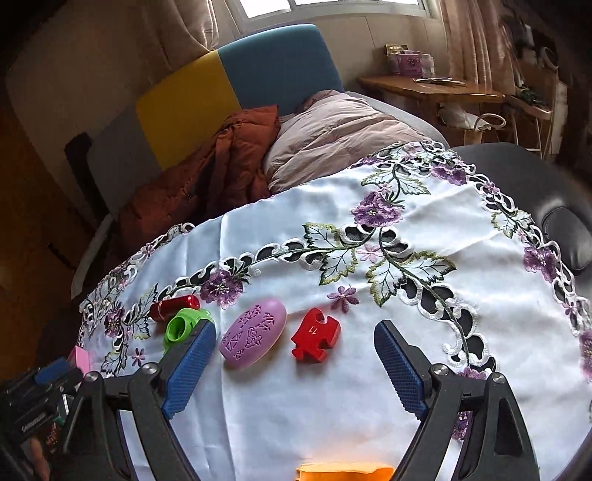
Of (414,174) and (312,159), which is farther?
(312,159)

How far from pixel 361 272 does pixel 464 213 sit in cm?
15.9

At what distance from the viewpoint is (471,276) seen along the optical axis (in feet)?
0.576

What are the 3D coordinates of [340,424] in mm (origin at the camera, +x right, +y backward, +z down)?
(36, -141, 129)

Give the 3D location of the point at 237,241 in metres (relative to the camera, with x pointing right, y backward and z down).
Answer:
(-0.078, -0.306, -0.024)

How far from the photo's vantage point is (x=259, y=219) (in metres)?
0.323

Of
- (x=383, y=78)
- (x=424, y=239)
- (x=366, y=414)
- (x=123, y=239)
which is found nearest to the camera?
(x=366, y=414)

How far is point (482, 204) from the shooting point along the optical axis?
0.220 m

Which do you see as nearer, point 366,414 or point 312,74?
point 366,414

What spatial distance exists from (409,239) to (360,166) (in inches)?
6.88

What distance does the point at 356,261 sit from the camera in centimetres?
23.1

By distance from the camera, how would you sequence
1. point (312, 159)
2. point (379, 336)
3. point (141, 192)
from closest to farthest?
1. point (379, 336)
2. point (312, 159)
3. point (141, 192)

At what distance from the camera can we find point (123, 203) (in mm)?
779

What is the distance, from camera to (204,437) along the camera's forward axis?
0.502 feet

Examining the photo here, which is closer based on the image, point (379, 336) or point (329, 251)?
point (379, 336)

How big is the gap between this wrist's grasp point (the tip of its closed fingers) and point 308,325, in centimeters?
6.6

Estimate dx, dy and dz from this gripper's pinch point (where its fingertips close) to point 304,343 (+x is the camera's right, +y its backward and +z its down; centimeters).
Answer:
(0.7, -5.3, 3.4)

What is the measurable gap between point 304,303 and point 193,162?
23.33 inches

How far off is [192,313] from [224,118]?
2.361 ft

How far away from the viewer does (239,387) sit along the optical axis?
7.17 inches

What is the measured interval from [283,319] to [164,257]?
10.21 inches

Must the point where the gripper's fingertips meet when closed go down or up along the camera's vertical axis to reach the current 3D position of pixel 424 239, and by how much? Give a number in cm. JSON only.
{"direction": "up", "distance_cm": 5.8}

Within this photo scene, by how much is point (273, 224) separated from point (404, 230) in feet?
0.554

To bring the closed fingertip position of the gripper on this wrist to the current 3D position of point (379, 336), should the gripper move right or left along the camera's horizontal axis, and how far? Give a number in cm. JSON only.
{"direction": "right", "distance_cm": 4.3}

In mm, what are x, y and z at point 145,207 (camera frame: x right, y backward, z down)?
(-464, -589, -162)

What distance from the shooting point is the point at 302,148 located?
1.502 ft

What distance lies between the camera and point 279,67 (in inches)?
22.83
